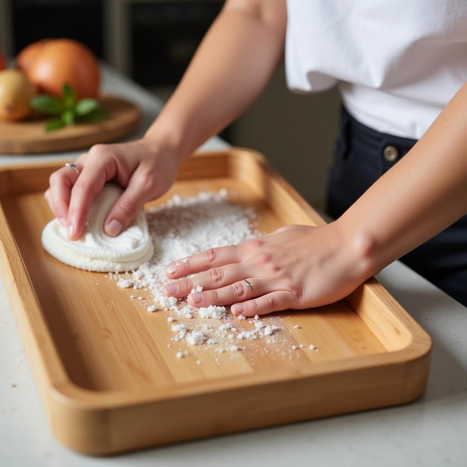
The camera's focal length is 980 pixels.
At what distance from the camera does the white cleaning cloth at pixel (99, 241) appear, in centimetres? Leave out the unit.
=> 91.2
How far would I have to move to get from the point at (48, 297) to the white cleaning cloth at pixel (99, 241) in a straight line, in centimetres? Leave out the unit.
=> 8.5
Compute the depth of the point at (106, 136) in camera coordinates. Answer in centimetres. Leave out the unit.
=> 126.3
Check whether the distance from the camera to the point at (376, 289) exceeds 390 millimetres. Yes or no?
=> yes
